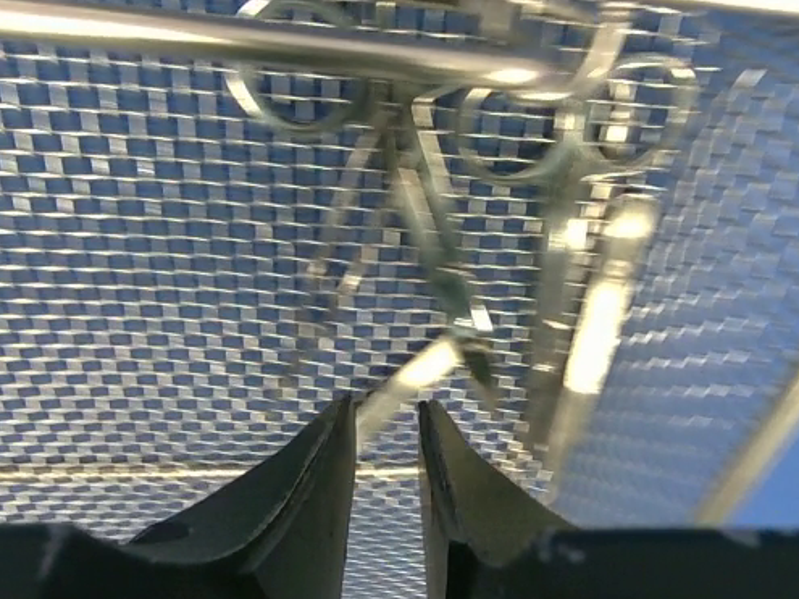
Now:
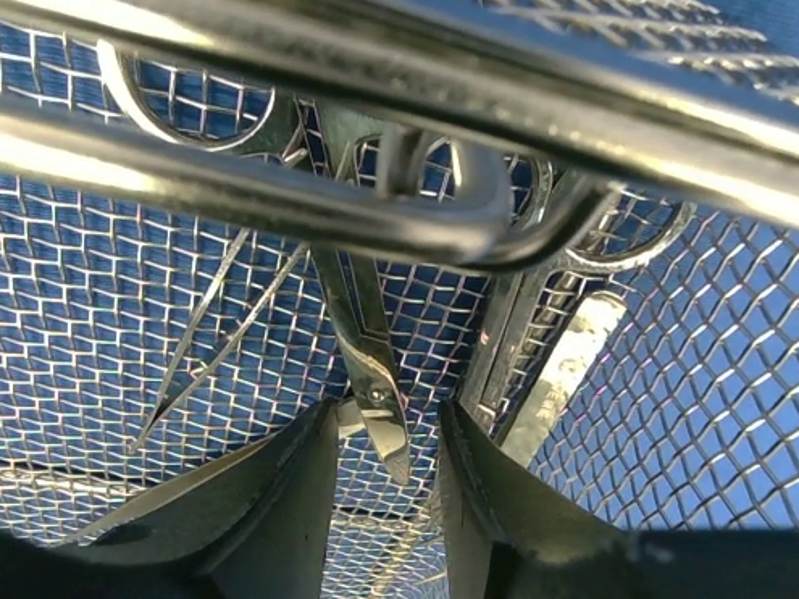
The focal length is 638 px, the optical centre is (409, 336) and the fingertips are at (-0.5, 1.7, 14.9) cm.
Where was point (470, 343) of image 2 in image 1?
[530, 264]
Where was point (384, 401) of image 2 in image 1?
[467, 335]
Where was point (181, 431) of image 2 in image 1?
[300, 397]
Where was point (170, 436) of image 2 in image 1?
[291, 404]
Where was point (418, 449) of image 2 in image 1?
[502, 379]
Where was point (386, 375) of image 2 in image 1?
[464, 309]
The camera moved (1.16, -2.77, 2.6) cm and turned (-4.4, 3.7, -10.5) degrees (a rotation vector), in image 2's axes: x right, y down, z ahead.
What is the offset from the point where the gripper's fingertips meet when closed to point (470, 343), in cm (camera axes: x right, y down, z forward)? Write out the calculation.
Same point in image 1: (530, 264)
Lens distortion: small
Corrected for the turn = (530, 264) rotated by (4.4, -3.7, 10.5) degrees = (505, 235)
Disparity in y = 235 − 343 = -108 px
Pixels from centre = 235 − 336 = -101 px
Depth = (focal length × move down − pixels from centre × move ahead) ÷ disparity = (638 × (-2.77) − (-101) × 2.6) ÷ (-108) = (-1767.26 − (-262.6)) ÷ (-108) = -1504.66 ÷ (-108) = 13.9 cm
Right of the camera = (x − centre x) × depth ÷ focal length = (470 − 409) × 13.9 ÷ 638 = 1.3 cm
Down from the camera = (y − centre y) × depth ÷ focal length = (343 − 336) × 13.9 ÷ 638 = 0.2 cm
Offset = (right, down, depth) − fingertips = (1.3, 0.2, 13.9) − (-0.5, 1.7, 14.9) = (1.8, -1.5, -1.0) cm
Would closing now pinch that exact spot? maybe
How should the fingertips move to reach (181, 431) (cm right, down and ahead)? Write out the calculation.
Same point in image 1: (300, 397)
Lens distortion: small
Corrected for the turn = (300, 397) rotated by (4.4, -3.7, 10.5) degrees = (253, 324)
Disparity in y = 324 − 431 = -107 px
Pixels from centre = 324 − 336 = -12 px
Depth = (focal length × move down − pixels from centre × move ahead) ÷ disparity = (638 × (-2.77) − (-12) × 2.6) ÷ (-107) = (-1767.26 − (-31.2)) ÷ (-107) = -1736.06 ÷ (-107) = 16.2 cm
Right of the camera = (x − centre x) × depth ÷ focal length = (181 − 409) × 16.2 ÷ 638 = -5.8 cm
Down from the camera = (y − centre y) × depth ÷ focal length = (431 − 336) × 16.2 ÷ 638 = 2.4 cm
Offset = (right, down, depth) − fingertips = (-5.8, 2.4, 16.2) − (-0.5, 1.7, 14.9) = (-5.3, 0.7, 1.3) cm
Would closing now pinch that exact spot? no
